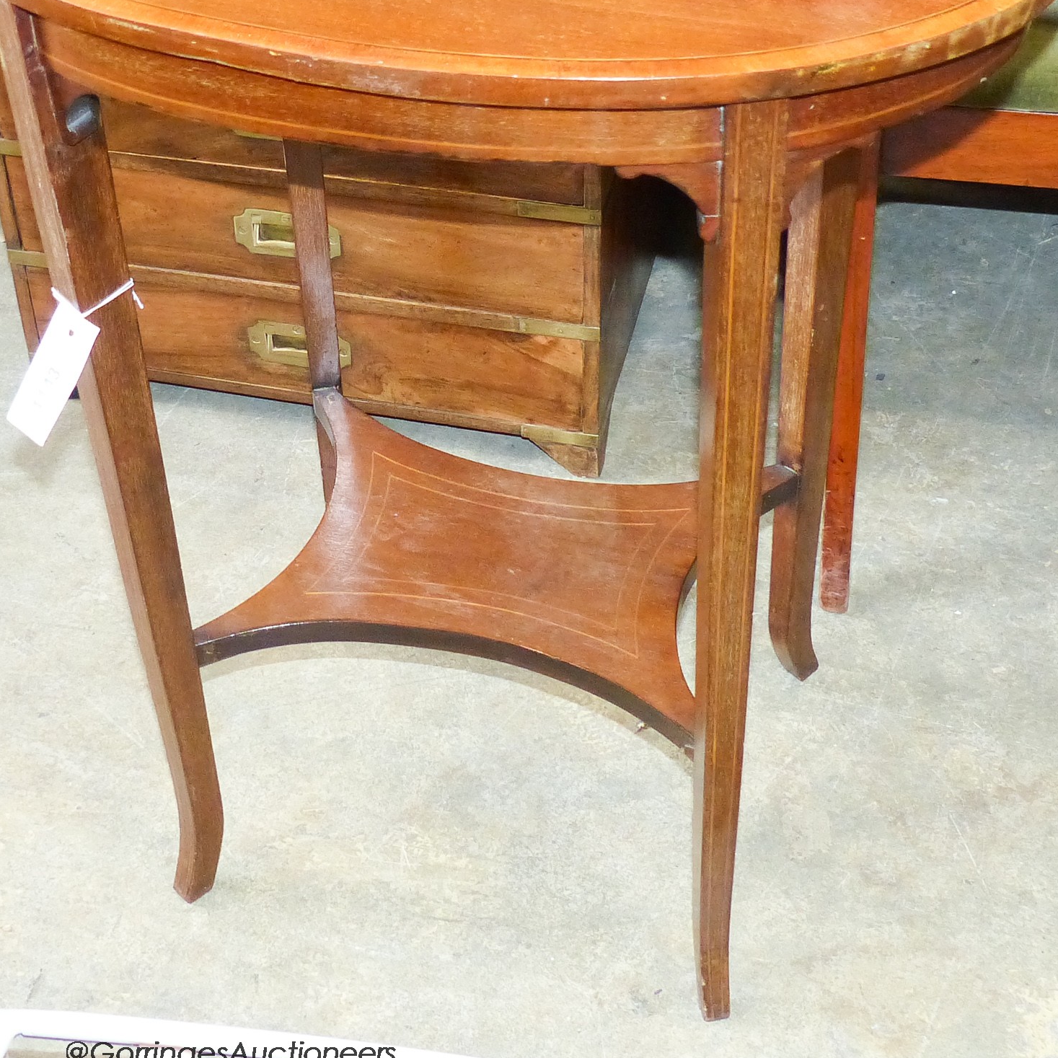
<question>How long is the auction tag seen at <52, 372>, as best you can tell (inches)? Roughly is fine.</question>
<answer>3</answer>
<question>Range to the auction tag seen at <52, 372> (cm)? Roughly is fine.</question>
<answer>135</answer>
